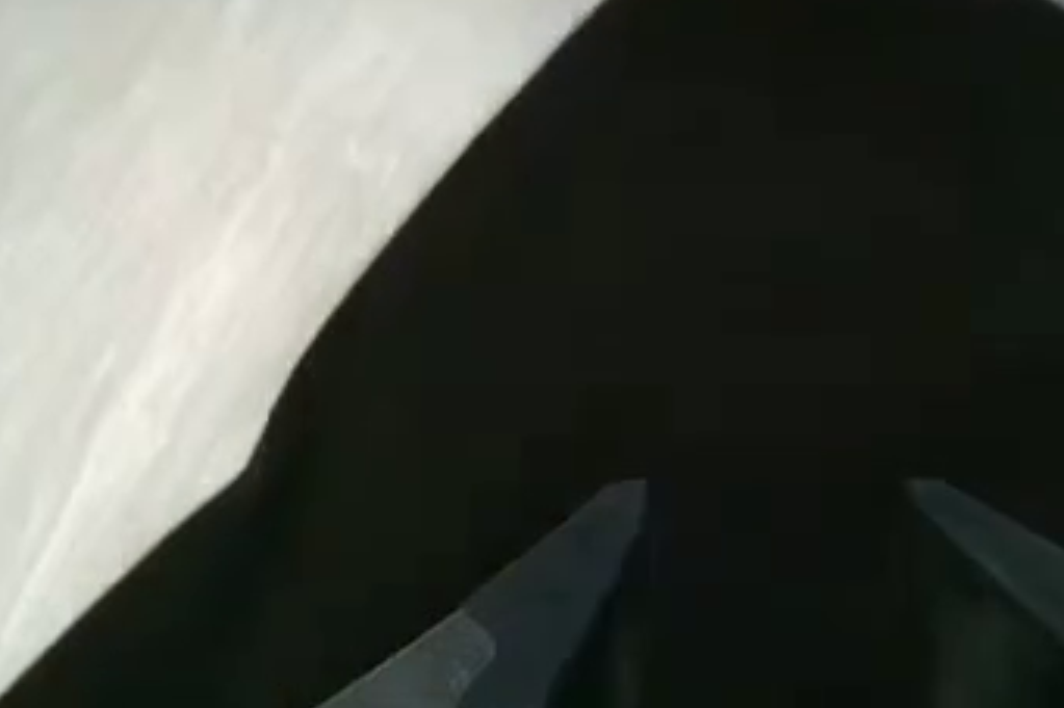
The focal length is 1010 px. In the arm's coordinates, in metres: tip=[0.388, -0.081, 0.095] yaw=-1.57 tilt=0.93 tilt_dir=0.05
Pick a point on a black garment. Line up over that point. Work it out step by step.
Black garment: at (847, 226)
Spot straight below the gripper: (771, 704)
Error right in the picture ≈ 0.022 m
Error up in the picture ≈ 0.096 m
Picture right, in the arm's axes = (cos(yaw), sin(yaw)) = (cos(-1.57), sin(-1.57)) = (0.001, -1.000)
Picture up, in the arm's axes = (-sin(yaw), cos(yaw)) = (1.000, 0.001)
Move = error right × picture right + error up × picture up = 0.022 × (0.001, -1.000) + 0.096 × (1.000, 0.001) = (0.096, -0.022) m
New position = tip + move = (0.388, -0.081) + (0.096, -0.022) = (0.484, -0.103) m
Length of the move = √(0.096² + (-0.022)²) = 0.098 m
Lined up before moving (within 0.02 m)? 0.098 ≥ 0.02, so no
